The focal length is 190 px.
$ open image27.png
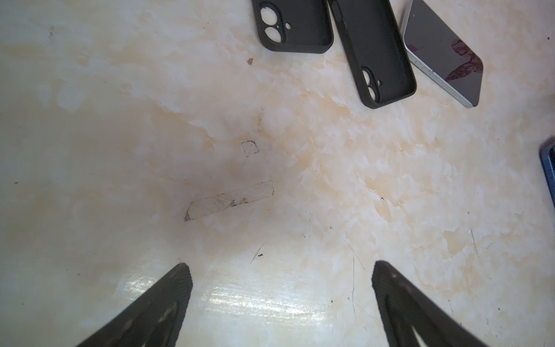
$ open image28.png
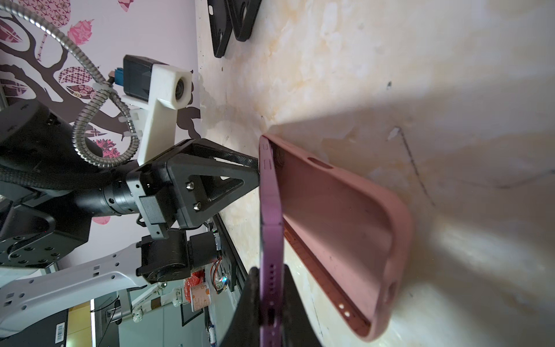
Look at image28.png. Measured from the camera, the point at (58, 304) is 12 in away.
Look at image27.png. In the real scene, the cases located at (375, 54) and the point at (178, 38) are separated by 7 in, point to point.
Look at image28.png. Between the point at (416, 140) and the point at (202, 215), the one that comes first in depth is the point at (416, 140).
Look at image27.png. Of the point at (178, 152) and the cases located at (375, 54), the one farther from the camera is the cases located at (375, 54).
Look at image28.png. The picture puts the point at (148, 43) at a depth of 21 in.
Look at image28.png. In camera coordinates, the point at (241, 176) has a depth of 7 in.
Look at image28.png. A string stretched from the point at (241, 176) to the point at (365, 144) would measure 5 in.
